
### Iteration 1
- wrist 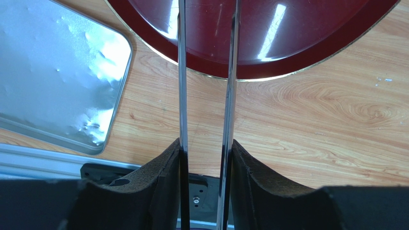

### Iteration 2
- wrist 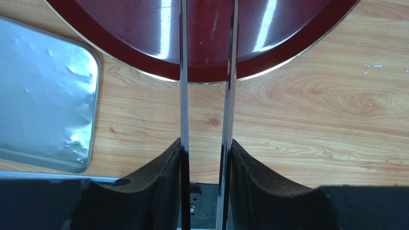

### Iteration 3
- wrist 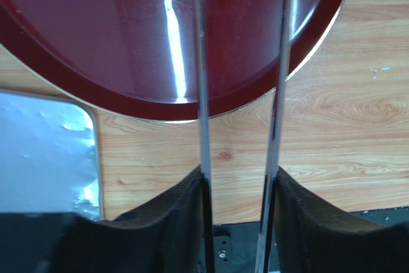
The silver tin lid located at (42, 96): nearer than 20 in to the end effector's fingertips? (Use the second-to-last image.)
yes
